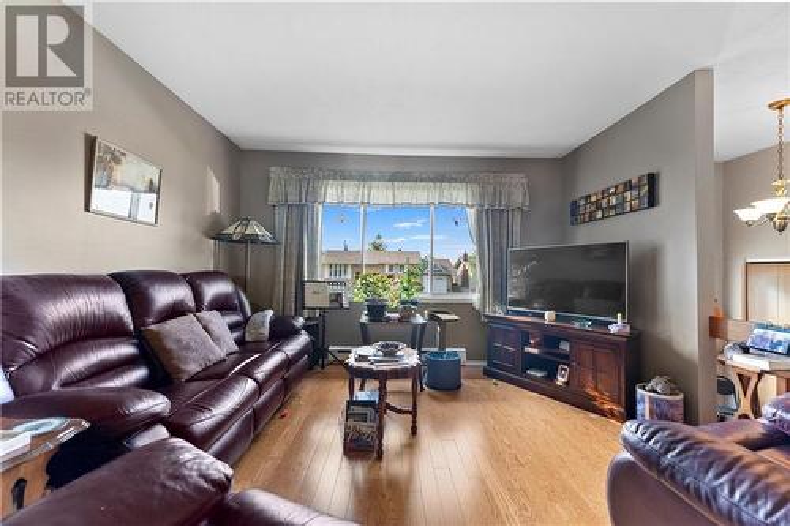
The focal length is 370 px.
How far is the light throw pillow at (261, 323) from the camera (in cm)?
329.9
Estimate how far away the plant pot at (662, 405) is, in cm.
265.2
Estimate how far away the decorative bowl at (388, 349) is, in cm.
277.5
